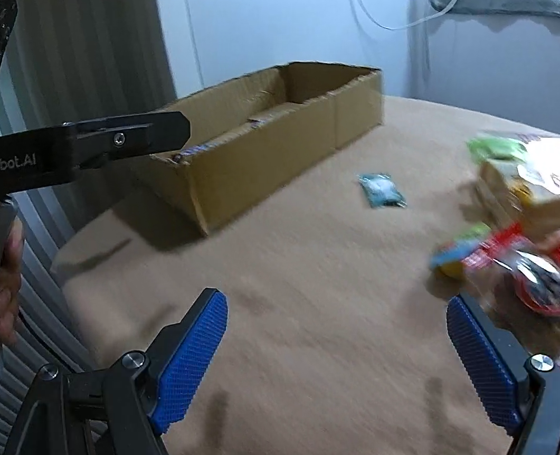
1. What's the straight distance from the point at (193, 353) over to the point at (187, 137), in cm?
10.3 cm.
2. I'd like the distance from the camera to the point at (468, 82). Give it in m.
0.643 m.
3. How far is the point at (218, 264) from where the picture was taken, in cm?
21.1 cm.
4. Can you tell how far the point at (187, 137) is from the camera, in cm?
15.2 cm.
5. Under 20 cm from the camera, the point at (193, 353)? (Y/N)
Y.
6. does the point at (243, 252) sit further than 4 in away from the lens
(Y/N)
Y.
